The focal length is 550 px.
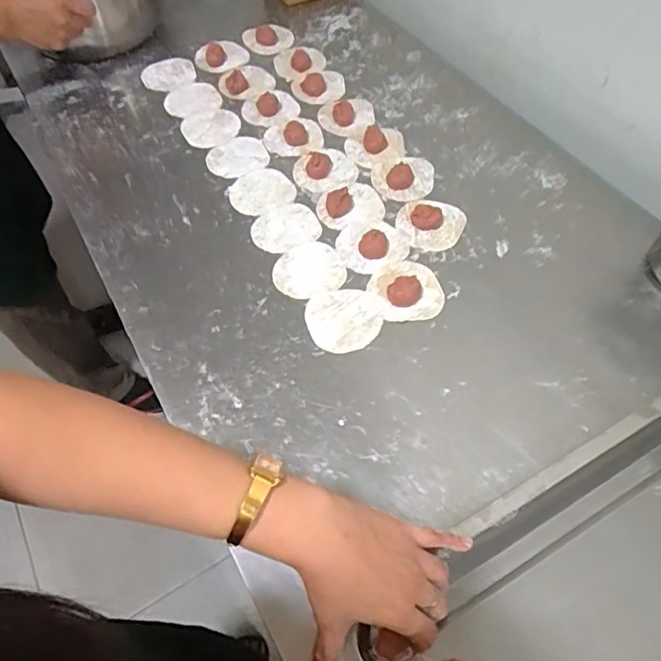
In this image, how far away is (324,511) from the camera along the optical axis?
338 millimetres

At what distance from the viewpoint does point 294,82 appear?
82.3cm

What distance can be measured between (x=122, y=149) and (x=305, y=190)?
0.28 metres

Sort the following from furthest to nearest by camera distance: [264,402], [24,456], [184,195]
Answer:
[184,195], [264,402], [24,456]

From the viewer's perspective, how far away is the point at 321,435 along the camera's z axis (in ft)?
1.74

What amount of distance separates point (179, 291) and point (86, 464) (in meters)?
0.36

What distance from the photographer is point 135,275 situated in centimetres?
65.3

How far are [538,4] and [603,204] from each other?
304 mm

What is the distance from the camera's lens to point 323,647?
377 mm

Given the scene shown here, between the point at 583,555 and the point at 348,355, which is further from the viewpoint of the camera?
the point at 348,355

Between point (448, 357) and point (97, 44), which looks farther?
point (97, 44)

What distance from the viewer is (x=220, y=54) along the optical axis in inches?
34.15

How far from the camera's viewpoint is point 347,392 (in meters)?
0.55

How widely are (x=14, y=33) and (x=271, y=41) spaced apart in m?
0.37

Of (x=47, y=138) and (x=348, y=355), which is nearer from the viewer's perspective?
(x=348, y=355)

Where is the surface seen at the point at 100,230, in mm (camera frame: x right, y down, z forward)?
(-287, -124, 689)

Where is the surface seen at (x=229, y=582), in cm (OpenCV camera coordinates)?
(-21.7, 54.2, 120.0)

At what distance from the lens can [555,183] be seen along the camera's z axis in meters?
0.69

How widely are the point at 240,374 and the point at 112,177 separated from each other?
0.38 meters

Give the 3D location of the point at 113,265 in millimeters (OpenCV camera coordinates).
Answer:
(-266, -80, 680)

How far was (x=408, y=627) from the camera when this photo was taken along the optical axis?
36.8 cm

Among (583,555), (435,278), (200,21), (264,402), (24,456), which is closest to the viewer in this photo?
(24,456)

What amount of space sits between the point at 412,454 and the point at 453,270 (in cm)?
22.8
